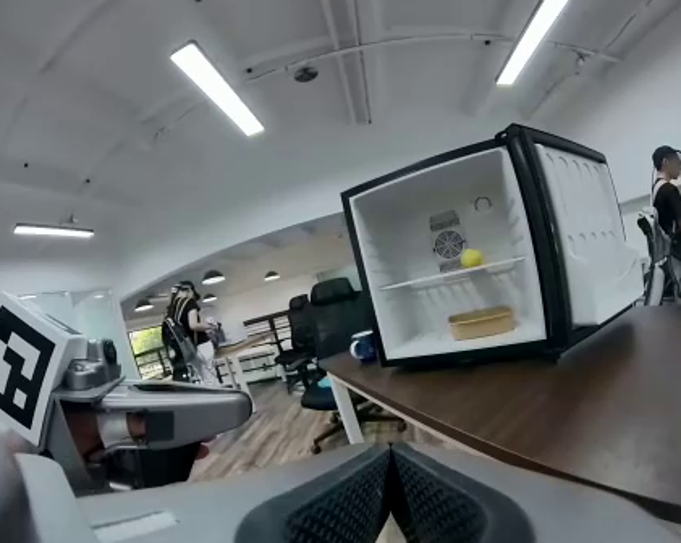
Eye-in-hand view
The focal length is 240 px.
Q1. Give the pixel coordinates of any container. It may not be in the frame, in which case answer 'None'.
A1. (479, 324)

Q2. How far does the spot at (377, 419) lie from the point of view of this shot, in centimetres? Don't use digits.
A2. One hundred fifty-eight centimetres

